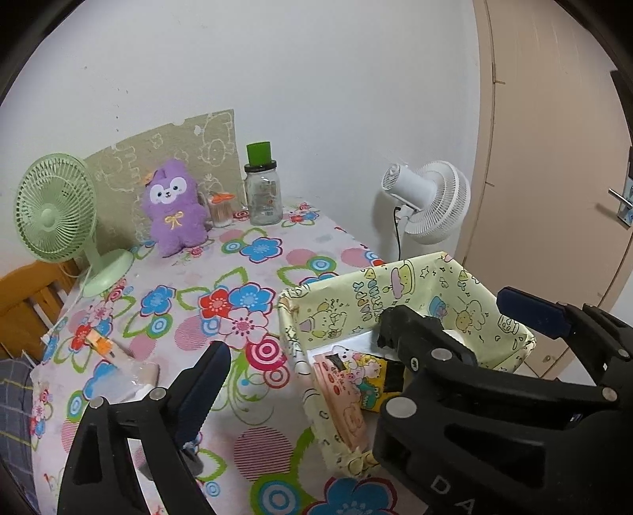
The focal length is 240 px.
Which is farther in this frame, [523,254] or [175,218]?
[523,254]

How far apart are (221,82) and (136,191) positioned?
34.4cm

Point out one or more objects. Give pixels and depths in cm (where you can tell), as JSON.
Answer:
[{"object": "pale yellow cartoon-print box", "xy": [415, 277], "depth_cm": 25.3}, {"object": "toothpick holder", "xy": [220, 208], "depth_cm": 52.8}, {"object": "green desk fan", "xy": [59, 214]}, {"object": "white fan", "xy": [431, 198], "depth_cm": 66.4}, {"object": "floral tablecloth", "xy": [237, 285], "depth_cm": 37.7}, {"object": "green lid", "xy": [259, 154], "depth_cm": 45.6}]

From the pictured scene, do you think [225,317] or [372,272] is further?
[225,317]

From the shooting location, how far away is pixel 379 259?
42.0 cm

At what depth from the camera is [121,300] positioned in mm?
352

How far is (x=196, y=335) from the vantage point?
296 millimetres

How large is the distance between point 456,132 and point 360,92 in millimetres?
529

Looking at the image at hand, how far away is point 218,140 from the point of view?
1.651 feet

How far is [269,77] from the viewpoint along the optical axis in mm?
458

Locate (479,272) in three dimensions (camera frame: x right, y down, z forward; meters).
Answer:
(0.857, -0.023, 1.104)

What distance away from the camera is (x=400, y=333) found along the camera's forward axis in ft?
0.330

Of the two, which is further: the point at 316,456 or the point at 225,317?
the point at 225,317

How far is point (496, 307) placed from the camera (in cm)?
18.8

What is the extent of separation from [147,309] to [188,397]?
14.20 inches

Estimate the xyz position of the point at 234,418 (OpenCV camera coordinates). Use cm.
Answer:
(-8.7, 14.5, 20.9)

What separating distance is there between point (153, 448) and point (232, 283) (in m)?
0.353

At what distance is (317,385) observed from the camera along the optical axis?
146mm
